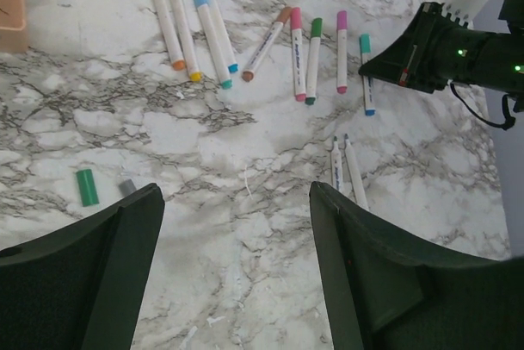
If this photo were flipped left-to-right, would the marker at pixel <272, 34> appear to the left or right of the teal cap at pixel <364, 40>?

Right

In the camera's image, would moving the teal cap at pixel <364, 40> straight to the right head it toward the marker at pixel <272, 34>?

No

